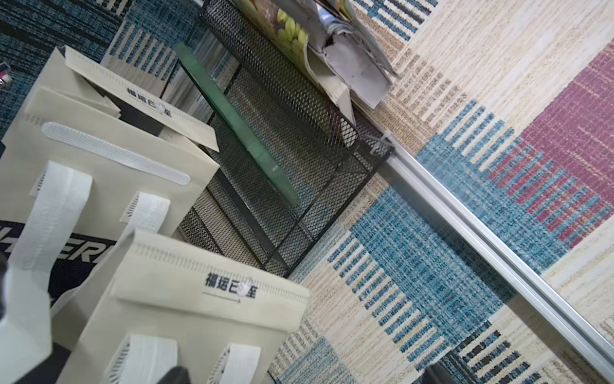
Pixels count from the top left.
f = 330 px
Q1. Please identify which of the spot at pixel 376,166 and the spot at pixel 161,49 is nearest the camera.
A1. the spot at pixel 376,166

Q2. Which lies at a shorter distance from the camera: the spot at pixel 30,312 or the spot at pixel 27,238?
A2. the spot at pixel 30,312

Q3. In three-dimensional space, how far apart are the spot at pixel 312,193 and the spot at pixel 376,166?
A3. 12.7cm

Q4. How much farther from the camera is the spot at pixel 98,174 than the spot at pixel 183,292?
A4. 5.3cm

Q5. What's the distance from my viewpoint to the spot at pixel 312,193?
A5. 55.6cm

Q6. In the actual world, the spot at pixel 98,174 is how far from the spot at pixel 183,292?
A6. 10.9cm

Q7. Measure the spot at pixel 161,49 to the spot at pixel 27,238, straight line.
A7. 50.1cm

